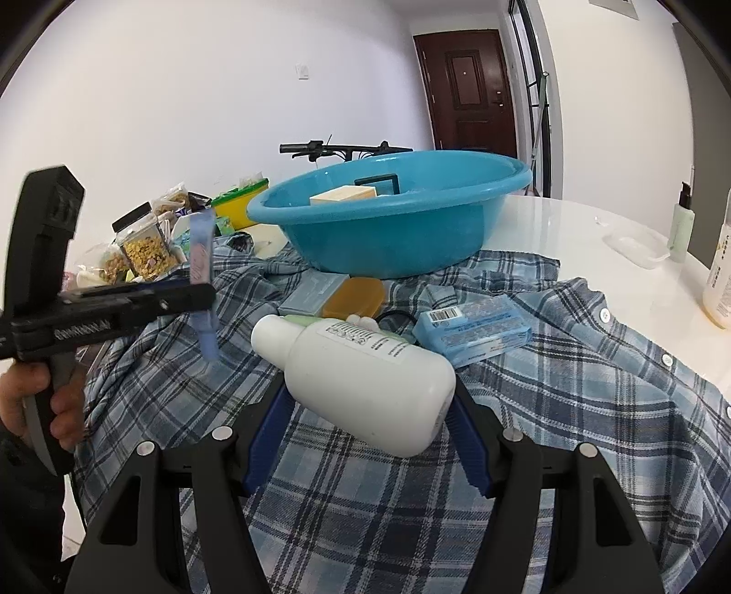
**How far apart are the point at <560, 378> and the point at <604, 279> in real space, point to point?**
159 mm.

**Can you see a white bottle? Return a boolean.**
True

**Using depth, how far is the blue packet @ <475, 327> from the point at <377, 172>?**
364 mm.

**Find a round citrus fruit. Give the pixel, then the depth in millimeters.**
Not visible.

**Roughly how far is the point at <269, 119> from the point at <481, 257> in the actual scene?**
1149 mm.

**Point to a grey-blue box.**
<313, 290>

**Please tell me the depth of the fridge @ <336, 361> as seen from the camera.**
Not in view.

